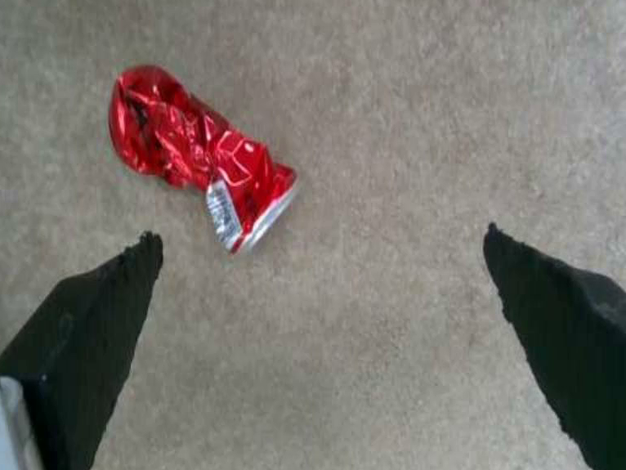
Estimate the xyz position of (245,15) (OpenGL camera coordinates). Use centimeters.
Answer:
(-5.0, 12.1, -29.3)

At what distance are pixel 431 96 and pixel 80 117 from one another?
0.25 meters

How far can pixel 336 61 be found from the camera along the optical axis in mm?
290

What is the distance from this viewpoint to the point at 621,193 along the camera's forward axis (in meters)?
0.28

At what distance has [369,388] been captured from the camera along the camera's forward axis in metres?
0.27

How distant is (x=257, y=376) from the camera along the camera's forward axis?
0.888ft

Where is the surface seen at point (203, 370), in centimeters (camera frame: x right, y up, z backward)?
(-7.6, -7.0, -27.0)

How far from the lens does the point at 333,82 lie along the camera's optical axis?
28.9cm

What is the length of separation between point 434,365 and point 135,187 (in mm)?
225

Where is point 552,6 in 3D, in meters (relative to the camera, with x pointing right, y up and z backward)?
(0.168, 0.121, -0.291)

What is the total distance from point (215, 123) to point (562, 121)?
23.3 centimetres

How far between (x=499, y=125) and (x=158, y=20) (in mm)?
250

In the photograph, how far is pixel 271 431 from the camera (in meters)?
0.27

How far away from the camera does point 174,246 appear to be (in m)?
0.28

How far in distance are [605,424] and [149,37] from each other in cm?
30.7

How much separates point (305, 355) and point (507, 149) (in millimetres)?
174

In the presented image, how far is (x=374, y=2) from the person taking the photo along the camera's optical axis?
0.29 m

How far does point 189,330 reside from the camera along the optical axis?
27.1 cm
